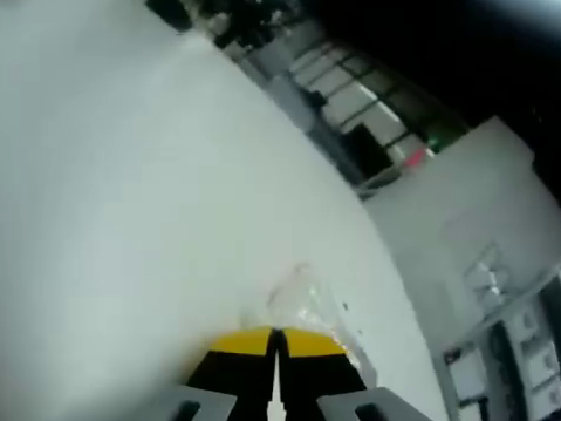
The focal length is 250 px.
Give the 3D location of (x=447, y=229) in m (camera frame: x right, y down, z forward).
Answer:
(1.710, 0.188, 2.091)

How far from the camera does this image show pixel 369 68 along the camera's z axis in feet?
12.90

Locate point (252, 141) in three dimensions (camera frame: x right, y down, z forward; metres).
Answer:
(-0.032, -0.079, 0.273)

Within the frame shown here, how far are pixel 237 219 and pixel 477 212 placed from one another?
8.850 feet

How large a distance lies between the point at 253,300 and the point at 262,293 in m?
0.01

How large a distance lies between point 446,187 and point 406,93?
2071 mm

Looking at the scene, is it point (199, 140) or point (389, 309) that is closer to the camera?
point (199, 140)

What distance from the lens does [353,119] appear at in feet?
12.66

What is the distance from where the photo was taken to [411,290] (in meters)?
2.09

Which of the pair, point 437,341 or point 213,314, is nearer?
point 213,314

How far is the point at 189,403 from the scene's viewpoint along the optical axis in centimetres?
5.0

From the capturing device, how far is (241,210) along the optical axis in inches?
6.90

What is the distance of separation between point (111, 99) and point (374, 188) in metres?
3.00

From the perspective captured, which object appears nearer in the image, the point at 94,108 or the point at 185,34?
the point at 94,108

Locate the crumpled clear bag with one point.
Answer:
(308, 299)

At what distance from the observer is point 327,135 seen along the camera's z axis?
6.997 feet

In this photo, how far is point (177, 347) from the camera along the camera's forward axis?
79mm

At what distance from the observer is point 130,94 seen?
0.431ft
